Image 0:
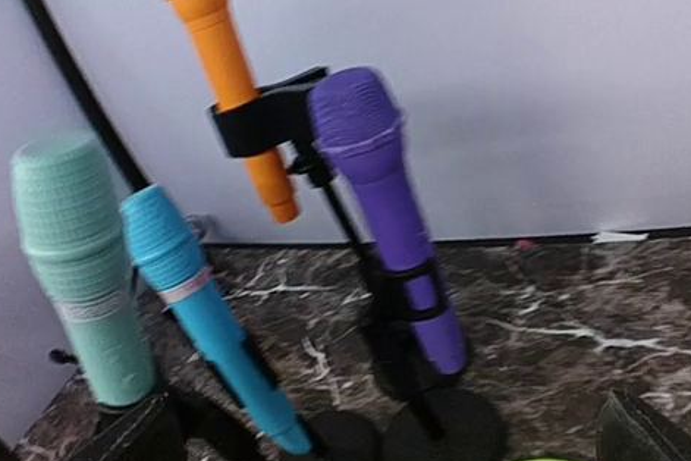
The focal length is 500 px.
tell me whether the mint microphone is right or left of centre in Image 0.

left

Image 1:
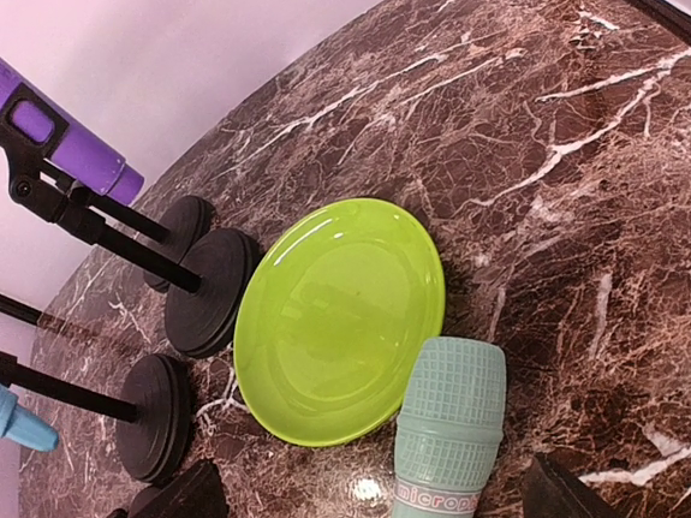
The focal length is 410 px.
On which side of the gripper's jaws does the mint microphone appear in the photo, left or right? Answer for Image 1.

right

